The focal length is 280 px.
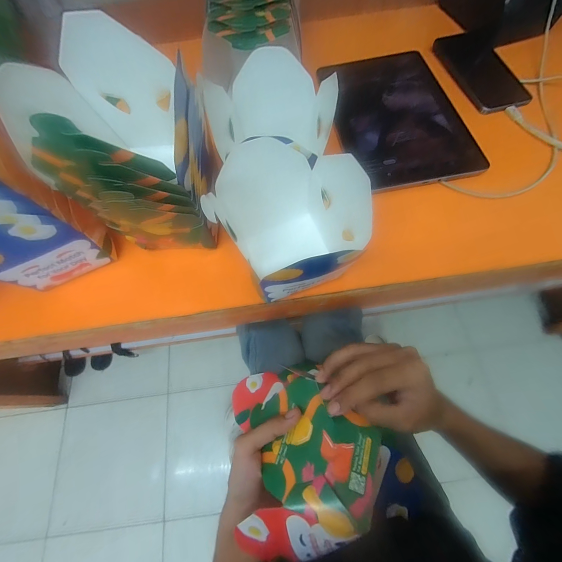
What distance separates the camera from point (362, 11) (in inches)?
21.58

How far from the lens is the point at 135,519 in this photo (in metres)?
0.92

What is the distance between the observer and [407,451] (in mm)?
426

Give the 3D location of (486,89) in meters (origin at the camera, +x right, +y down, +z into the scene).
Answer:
(0.332, -0.310, 0.450)

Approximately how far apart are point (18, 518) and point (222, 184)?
1375 mm

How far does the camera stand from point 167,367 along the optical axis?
1090mm

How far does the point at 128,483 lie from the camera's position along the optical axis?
3.170ft

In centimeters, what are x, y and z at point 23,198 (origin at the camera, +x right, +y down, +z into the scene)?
(-20.4, -6.5, 22.1)

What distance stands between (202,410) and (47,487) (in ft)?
1.83

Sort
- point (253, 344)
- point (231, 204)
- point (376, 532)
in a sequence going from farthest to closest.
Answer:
1. point (253, 344)
2. point (376, 532)
3. point (231, 204)

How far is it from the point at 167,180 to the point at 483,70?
1.783ft

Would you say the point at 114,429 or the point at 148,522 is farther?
the point at 114,429

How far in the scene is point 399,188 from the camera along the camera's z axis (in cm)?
34.5

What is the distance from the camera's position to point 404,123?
0.38 m

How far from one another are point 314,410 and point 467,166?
342 mm

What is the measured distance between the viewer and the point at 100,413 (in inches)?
40.99

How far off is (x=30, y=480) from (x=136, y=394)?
424mm

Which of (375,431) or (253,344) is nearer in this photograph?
(375,431)

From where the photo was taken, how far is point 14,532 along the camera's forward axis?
0.91 metres

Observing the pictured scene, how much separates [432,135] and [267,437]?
1.328ft

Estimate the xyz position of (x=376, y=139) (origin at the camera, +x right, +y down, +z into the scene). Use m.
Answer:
(0.128, -0.188, 0.370)

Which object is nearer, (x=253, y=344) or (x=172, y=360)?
(x=253, y=344)

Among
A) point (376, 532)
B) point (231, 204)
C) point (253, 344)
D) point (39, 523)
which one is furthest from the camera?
point (39, 523)
